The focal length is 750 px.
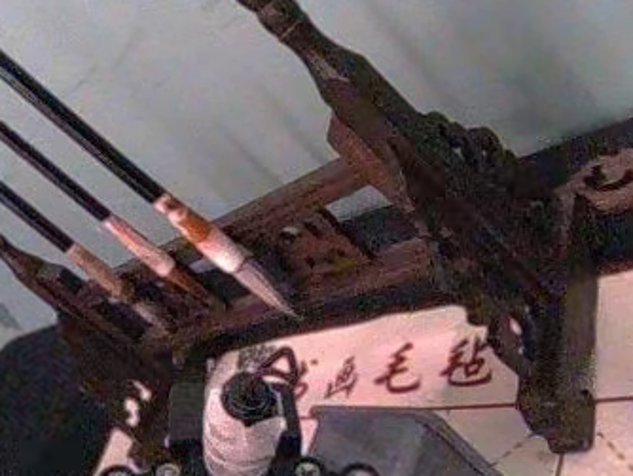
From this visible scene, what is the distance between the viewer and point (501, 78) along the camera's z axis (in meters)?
0.364

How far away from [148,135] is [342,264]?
226 millimetres

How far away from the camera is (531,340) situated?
0.875 feet

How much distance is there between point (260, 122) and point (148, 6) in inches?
3.78

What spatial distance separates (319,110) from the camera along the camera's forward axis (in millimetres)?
422

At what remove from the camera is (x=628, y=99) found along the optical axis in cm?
35.2

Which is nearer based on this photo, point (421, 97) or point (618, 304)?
point (618, 304)

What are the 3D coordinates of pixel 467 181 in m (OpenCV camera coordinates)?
(0.049, -0.020, 0.260)

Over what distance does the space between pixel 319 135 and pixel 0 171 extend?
0.995 feet

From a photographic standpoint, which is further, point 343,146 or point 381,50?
point 381,50

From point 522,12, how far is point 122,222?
0.198m

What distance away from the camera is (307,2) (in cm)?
36.2

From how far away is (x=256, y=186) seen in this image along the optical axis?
49.5cm

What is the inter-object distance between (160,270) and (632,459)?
0.194 metres

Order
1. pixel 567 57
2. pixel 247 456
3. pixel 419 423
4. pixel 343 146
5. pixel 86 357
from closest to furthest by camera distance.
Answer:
pixel 247 456
pixel 419 423
pixel 343 146
pixel 567 57
pixel 86 357

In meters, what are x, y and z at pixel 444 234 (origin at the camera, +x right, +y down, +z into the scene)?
(0.040, -0.002, 0.252)

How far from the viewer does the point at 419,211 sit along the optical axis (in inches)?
9.64

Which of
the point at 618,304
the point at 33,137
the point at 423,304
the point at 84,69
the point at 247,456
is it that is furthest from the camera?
the point at 33,137

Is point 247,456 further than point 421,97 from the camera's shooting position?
No

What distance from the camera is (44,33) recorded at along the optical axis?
0.437 m

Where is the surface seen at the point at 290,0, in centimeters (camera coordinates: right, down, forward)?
(-0.8, -7.2, 22.3)

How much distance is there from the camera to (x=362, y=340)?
38.3cm

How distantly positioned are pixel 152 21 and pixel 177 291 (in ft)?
0.499
